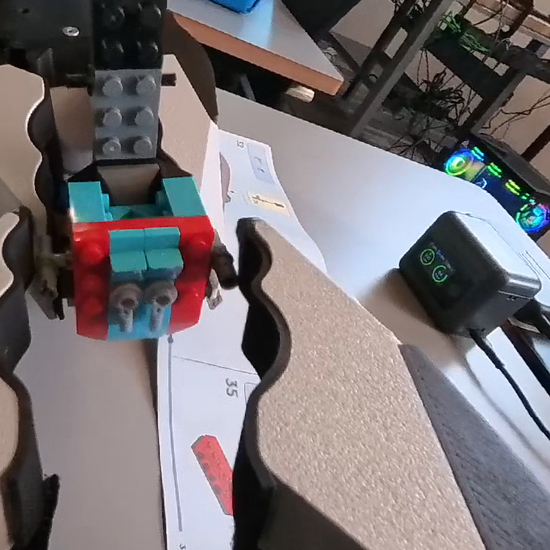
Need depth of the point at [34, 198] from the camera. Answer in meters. 0.147m
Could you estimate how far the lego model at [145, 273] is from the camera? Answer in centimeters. 12.5cm
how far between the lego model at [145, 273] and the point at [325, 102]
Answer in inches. 143.4in
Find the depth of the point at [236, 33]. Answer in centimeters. 105.2cm
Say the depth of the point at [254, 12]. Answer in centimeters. 126.0cm
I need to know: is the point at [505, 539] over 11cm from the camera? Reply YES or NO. NO
